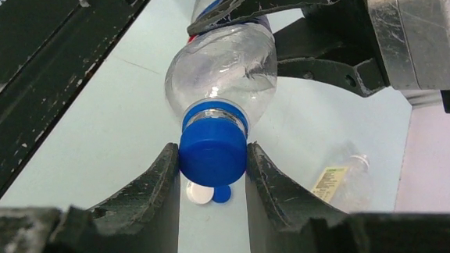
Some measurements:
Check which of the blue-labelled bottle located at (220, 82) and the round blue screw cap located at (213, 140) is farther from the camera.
the blue-labelled bottle
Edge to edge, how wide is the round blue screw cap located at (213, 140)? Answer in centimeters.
2.6cm
